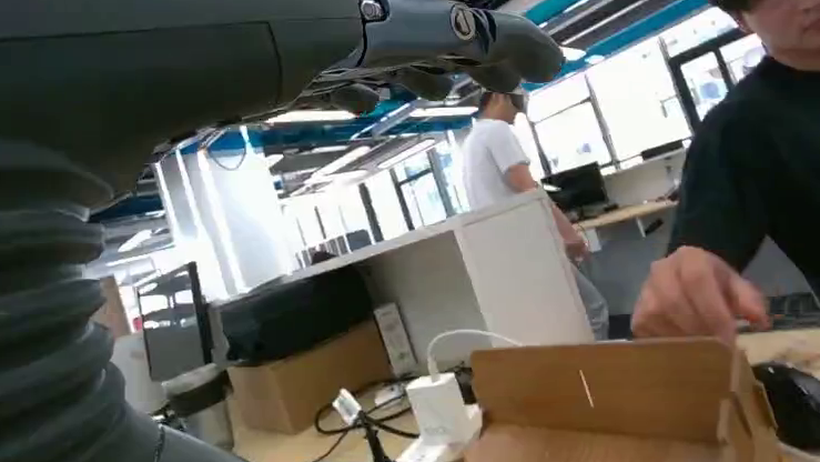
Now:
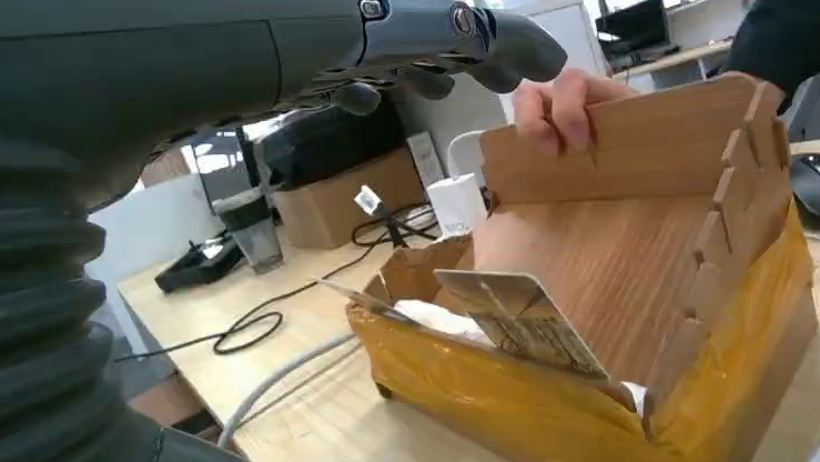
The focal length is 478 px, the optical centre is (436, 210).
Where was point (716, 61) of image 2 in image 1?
[652, 218]
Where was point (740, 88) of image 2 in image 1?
[718, 351]
